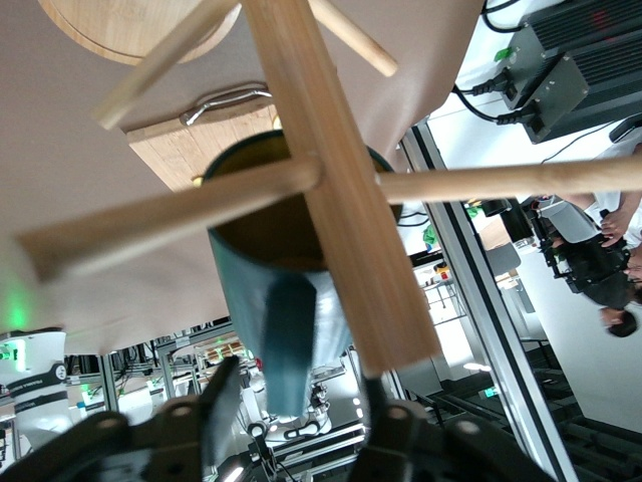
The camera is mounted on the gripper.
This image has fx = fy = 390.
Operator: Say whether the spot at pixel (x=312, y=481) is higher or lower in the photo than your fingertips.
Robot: Lower.
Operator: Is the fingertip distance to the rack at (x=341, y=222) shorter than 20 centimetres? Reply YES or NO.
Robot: YES.
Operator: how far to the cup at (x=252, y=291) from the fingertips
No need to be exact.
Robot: 6 centimetres.
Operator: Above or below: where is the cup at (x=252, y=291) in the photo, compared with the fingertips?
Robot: Above.
